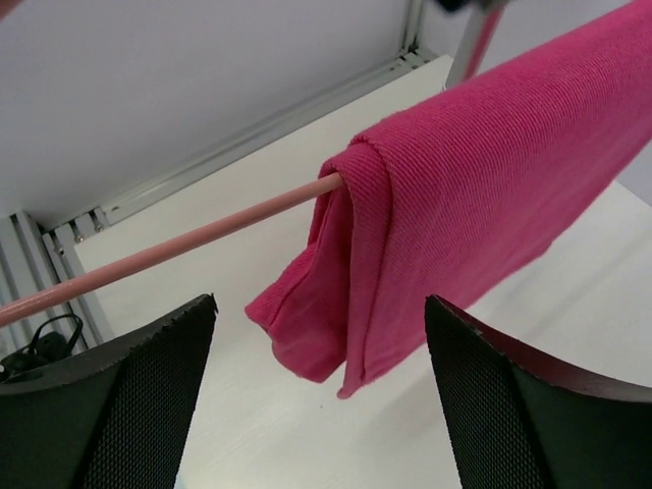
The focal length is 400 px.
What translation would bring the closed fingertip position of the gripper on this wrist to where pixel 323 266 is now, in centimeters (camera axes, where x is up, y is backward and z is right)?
(1.3, -1.4, 0.3)

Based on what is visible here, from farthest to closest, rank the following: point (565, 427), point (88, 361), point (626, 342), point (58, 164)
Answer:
point (58, 164) > point (626, 342) > point (88, 361) > point (565, 427)

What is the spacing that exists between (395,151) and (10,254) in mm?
606

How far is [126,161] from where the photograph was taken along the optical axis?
1.993ft

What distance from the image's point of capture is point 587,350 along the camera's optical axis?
470 millimetres

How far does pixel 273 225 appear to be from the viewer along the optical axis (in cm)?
55.7

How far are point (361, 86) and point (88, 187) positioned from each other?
48.7cm

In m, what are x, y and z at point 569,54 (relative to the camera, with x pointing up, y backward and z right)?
(0.077, -0.157, 0.097)

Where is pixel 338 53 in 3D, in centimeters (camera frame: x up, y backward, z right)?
(34.3, -70.1, 2.2)

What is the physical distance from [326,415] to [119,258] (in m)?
0.340

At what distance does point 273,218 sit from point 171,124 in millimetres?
225

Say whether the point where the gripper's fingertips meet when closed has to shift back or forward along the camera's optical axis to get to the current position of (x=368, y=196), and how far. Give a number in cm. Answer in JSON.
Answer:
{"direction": "back", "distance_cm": 2.0}

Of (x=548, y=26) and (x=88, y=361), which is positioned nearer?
(x=88, y=361)

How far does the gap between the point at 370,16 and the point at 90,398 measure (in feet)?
2.478

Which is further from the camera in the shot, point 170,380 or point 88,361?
point 170,380

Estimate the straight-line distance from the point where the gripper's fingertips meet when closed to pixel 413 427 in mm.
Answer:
346

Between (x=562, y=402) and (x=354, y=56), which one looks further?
(x=354, y=56)

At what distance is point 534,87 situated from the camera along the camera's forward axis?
0.487 feet

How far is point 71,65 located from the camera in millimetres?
472

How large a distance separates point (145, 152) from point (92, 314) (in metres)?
0.261

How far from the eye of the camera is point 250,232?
0.552 meters

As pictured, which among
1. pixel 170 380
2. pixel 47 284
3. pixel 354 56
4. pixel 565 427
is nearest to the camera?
pixel 565 427

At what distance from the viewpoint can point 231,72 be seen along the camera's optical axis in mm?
605

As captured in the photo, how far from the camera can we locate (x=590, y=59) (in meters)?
0.156

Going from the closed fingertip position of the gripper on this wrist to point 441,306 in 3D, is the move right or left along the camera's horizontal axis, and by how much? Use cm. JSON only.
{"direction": "right", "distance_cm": 4.1}

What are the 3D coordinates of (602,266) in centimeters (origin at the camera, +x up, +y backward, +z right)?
(-2.5, -52.4, 36.7)

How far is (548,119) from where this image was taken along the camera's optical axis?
14.9 centimetres
